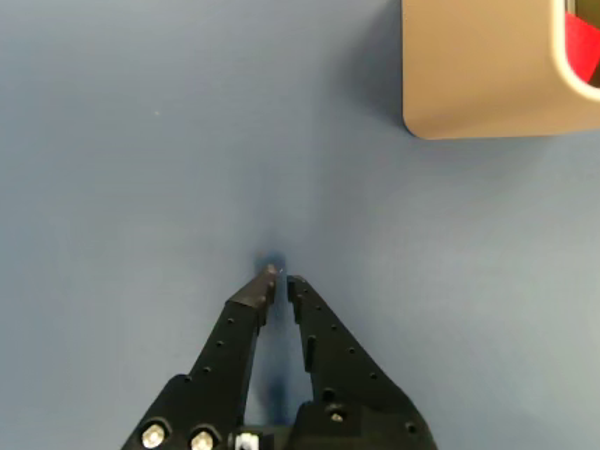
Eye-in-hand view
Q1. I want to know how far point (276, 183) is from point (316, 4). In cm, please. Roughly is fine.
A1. 8 centimeters

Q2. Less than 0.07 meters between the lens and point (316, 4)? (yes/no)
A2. no

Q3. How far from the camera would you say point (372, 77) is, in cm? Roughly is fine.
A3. 15 centimeters

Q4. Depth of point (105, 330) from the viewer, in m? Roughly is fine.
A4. 0.15 meters

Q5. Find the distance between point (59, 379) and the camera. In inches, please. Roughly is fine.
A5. 6 inches

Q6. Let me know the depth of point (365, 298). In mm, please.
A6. 161 millimeters

